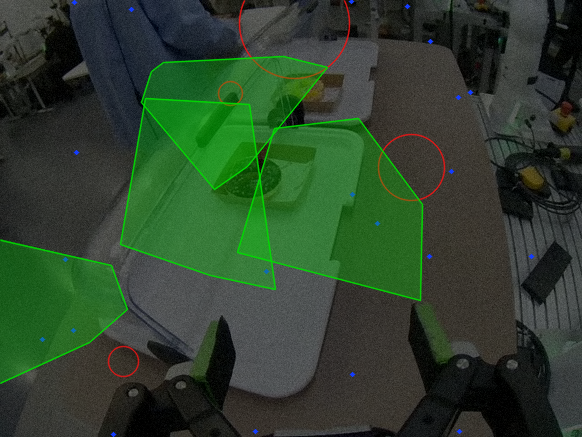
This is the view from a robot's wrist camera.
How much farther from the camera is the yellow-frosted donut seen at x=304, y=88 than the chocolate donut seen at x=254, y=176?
160 mm
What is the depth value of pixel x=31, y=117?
3157 mm
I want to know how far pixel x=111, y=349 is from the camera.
389 mm
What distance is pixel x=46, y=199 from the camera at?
1967 mm
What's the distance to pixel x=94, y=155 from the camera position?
2211 mm
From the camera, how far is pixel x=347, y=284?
414 mm
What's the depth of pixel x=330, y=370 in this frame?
347 mm
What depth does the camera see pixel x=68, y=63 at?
2823 mm
